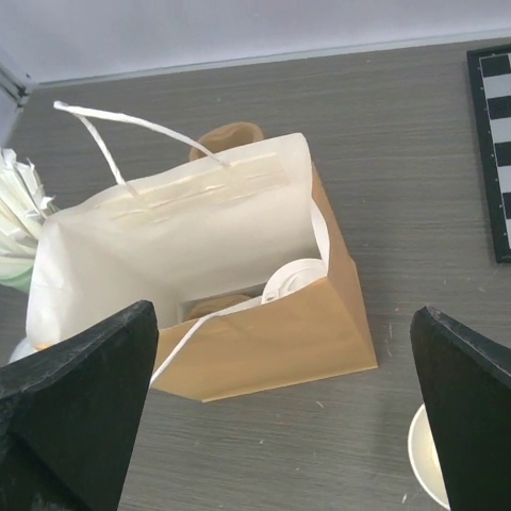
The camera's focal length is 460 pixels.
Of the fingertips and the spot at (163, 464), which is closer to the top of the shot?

the fingertips

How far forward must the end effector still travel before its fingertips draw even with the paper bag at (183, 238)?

about 20.5 centimeters

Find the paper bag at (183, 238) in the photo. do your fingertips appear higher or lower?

lower

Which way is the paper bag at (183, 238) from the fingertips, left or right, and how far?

9.6 centimeters to the left

